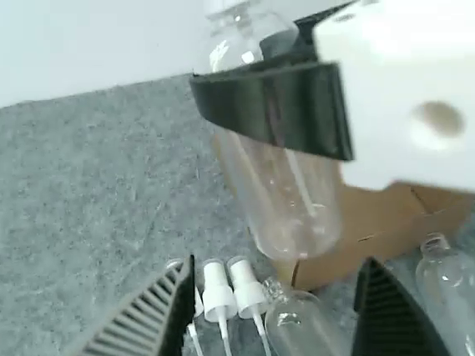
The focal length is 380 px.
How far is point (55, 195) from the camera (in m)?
0.311
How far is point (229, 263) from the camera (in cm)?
26.6
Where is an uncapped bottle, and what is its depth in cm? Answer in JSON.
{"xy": [304, 333], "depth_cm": 23.8}
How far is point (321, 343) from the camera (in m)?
0.234
